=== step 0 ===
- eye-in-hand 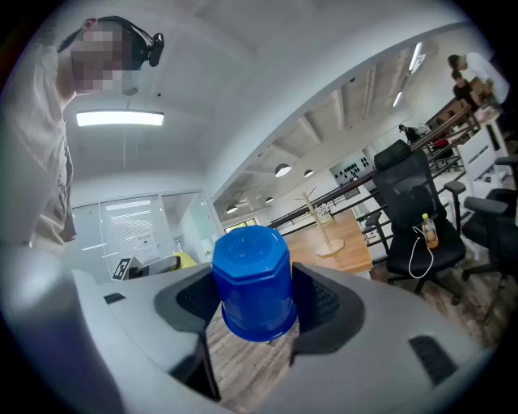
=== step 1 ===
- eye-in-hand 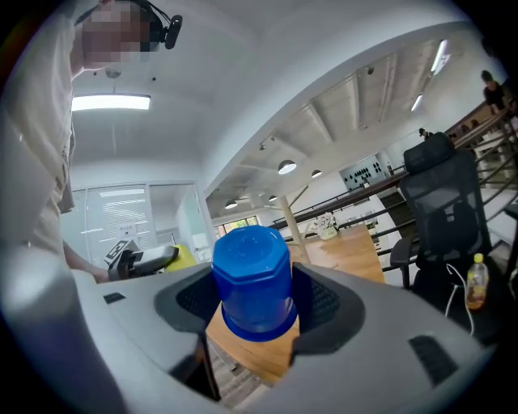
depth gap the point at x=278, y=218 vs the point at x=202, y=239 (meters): 5.9
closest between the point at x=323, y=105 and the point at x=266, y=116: point at x=266, y=116
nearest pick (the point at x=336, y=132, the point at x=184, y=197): point at x=184, y=197
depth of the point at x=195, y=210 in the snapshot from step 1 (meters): 2.4
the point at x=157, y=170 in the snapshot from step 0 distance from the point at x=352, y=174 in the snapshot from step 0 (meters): 9.3
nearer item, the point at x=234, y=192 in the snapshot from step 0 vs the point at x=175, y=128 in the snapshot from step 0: point at x=175, y=128 in the snapshot from step 0
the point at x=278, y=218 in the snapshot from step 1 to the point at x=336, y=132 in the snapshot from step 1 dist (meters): 6.0
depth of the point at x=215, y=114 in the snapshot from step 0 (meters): 2.3
